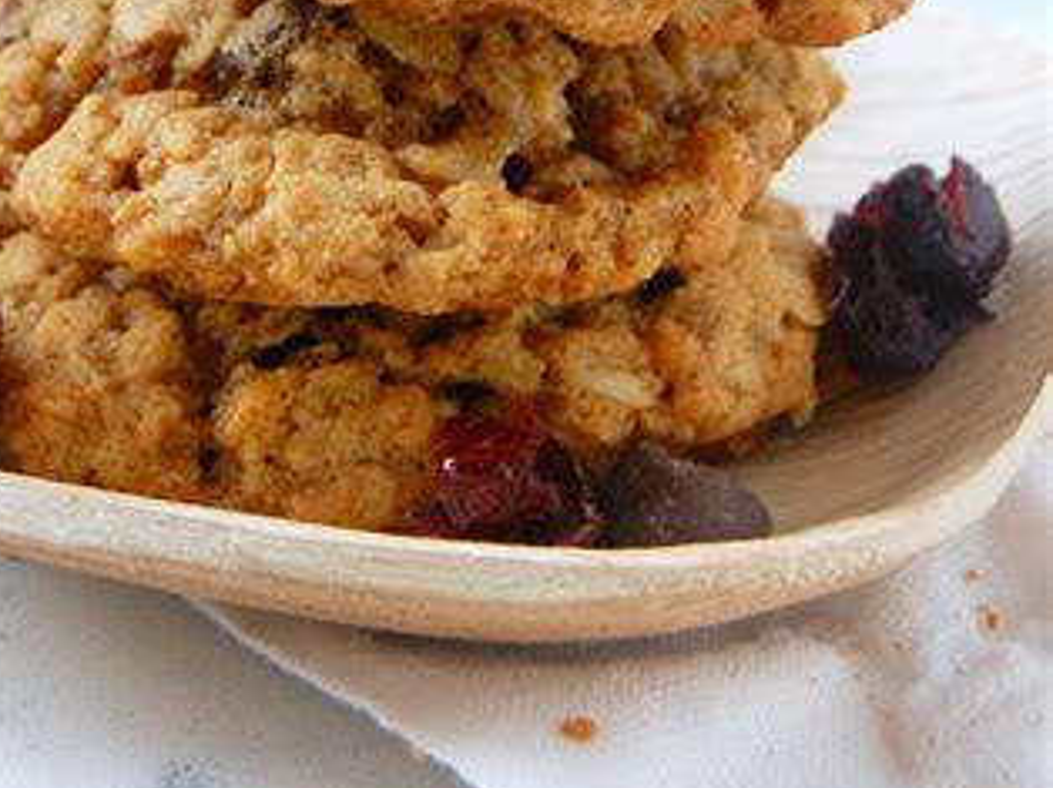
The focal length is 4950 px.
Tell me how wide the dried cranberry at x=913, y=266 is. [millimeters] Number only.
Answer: 14
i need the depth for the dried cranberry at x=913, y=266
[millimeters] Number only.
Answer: 399
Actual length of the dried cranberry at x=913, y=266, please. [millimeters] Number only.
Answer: 19
